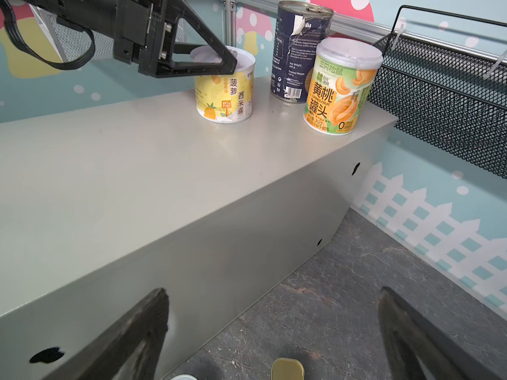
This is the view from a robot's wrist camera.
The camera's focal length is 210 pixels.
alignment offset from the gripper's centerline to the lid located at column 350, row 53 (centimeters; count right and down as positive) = [9, -10]
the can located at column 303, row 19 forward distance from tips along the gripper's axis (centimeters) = 25
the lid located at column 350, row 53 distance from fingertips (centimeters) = 24
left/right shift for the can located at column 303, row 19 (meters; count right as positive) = 0.04
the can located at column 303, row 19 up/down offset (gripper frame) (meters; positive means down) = -0.14
